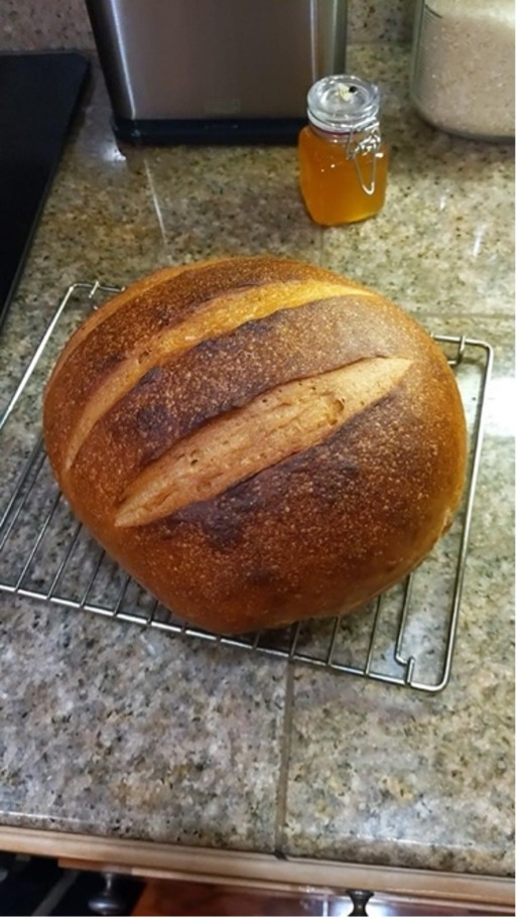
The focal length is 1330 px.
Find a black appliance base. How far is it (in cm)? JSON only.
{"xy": [209, 130], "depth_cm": 100.3}
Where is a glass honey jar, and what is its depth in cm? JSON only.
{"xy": [343, 151], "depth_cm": 89.3}
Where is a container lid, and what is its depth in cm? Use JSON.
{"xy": [343, 104], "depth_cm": 87.7}
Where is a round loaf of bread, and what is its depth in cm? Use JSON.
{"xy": [258, 440], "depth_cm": 69.6}
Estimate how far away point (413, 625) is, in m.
0.761
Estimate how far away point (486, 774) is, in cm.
71.8
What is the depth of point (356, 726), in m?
0.733
